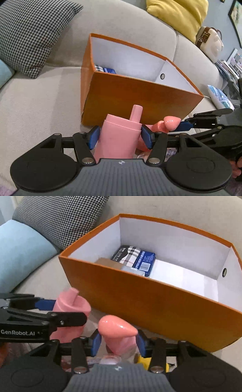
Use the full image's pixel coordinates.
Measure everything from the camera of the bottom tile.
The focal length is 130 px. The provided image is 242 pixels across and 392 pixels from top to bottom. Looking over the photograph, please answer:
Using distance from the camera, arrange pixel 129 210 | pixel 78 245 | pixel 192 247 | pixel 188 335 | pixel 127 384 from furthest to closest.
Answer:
1. pixel 129 210
2. pixel 192 247
3. pixel 78 245
4. pixel 188 335
5. pixel 127 384

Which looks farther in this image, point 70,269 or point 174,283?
point 174,283

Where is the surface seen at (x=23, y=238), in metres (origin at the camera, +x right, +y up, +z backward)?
(-0.336, 0.198, -0.327)

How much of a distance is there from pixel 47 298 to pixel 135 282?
26.1 centimetres

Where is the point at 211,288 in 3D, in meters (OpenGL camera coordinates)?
(0.239, 0.018, -0.281)

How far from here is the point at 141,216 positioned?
10.97 inches

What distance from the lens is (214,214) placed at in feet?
0.794

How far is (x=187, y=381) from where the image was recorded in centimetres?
4.2

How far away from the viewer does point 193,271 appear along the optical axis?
32.0 centimetres

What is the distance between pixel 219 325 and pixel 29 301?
286mm

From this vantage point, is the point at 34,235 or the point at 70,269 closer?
the point at 70,269

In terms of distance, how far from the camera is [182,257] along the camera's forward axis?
314 millimetres

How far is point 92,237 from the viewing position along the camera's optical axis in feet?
0.823

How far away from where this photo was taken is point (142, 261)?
0.324m

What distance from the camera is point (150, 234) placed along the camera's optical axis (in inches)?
12.25

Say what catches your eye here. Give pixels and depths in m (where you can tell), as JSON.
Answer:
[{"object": "grey sofa", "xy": [39, 281], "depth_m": 0.346}, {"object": "blue pack", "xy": [146, 260], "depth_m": 0.326}, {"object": "brown card", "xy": [108, 262]}, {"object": "plaid pack", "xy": [130, 253], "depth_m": 0.345}]

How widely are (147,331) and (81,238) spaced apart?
0.214 metres

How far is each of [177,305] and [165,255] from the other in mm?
232
